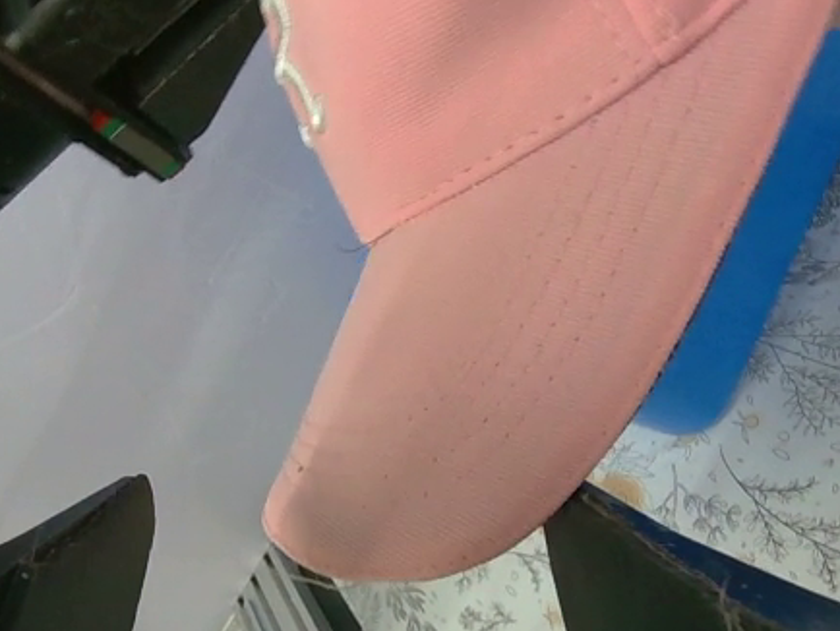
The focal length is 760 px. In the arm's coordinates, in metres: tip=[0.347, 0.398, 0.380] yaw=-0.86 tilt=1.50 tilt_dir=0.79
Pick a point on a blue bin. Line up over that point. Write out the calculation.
Blue bin: at (690, 397)
Going straight down, the gripper lands at: (358, 494)
Gap right in the picture ≈ -0.052 m, ignoring height (the point only appears right of the landing spot because of the viewpoint)
Gap up in the picture ≈ 0.189 m
Picture right, in the arm's axes = (cos(yaw), sin(yaw)) = (cos(-0.86), sin(-0.86)) = (0.652, -0.758)
Picture up, in the arm's axes = (-sin(yaw), cos(yaw)) = (0.758, 0.652)
Move = gap right * picture right + gap up * picture up = -0.052 * (0.652, -0.758) + 0.189 * (0.758, 0.652) = (0.109, 0.163) m
Target = tip + move = (0.347, 0.398) + (0.109, 0.163) = (0.456, 0.561) m
Distance to move = sqrt(0.109^2 + 0.163^2) = 0.196 m
Lined up before the move (within 0.02 m)? 0.196 >= 0.02, so no
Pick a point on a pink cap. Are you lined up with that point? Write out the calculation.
Pink cap: at (544, 107)
Going straight down, the gripper lands at: (358, 494)
Gap right in the picture ≈ 0.062 m
Gap up in the picture ≈ 0.048 m
Picture right, in the arm's axes = (cos(yaw), sin(yaw)) = (cos(-0.86), sin(-0.86)) = (0.652, -0.758)
Picture up, in the arm's axes = (-sin(yaw), cos(yaw)) = (0.758, 0.652)
Move = gap right * picture right + gap up * picture up = 0.062 * (0.652, -0.758) + 0.048 * (0.758, 0.652) = (0.077, -0.016) m
Target = tip + move = (0.347, 0.398) + (0.077, -0.016) = (0.424, 0.382) m
Distance to move = sqrt(0.077^2 + (-0.016)^2) = 0.079 m
Lined up (within 0.02 m)? 0.079 >= 0.02, so no
